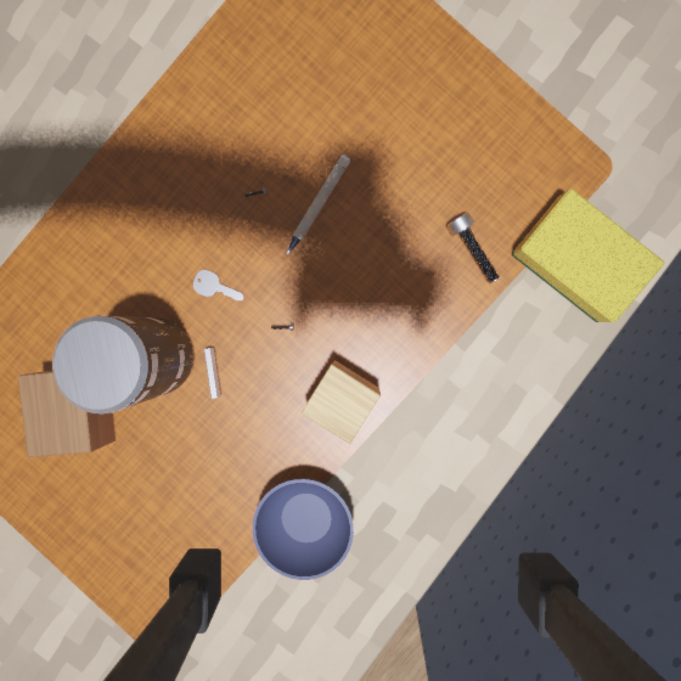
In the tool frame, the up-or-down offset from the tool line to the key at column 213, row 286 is 0.111 meters up.
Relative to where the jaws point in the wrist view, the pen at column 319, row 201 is 0.187 meters up.
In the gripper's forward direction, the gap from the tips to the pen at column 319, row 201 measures 0.332 meters.
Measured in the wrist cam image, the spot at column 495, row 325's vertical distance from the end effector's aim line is 0.074 meters up.
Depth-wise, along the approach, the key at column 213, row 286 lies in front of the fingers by 0.345 meters.
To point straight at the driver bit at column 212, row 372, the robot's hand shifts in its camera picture up.
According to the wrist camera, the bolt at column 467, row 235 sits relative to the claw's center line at 0.154 meters up.
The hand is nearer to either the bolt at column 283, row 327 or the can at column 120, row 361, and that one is the can.
